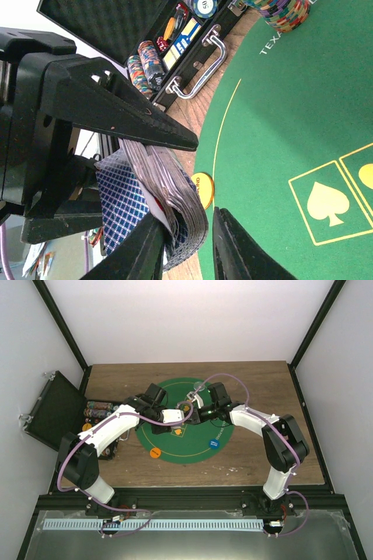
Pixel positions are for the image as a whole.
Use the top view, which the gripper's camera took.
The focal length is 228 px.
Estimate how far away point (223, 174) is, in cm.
26.8
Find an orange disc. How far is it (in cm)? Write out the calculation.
Location: (204, 187)
Opposite edges: (199, 172), (212, 202)
Size in the image = √((212 - 199)² + (202 - 172)²) = 33 px
Real size ≈ 4.2 cm
Distance from the camera = focal length × real size / size in the image = 228 × 4.2 / 33 = 29.0 cm
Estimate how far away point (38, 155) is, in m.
0.10
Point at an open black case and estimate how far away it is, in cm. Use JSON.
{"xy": [105, 18], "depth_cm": 48.8}
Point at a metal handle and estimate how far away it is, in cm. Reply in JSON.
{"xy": [211, 70], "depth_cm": 33.5}
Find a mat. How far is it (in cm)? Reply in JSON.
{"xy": [280, 105], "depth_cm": 23.7}
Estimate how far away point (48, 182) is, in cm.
13.3
